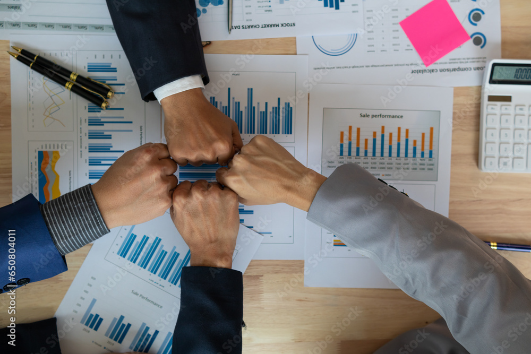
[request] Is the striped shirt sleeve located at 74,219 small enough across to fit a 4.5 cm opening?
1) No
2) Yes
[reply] 1
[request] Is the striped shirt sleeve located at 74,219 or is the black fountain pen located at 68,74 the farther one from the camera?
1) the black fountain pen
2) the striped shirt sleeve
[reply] 1
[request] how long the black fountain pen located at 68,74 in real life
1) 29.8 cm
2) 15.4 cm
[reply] 2
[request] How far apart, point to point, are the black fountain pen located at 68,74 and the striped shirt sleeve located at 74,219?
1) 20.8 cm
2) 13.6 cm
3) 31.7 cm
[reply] 1
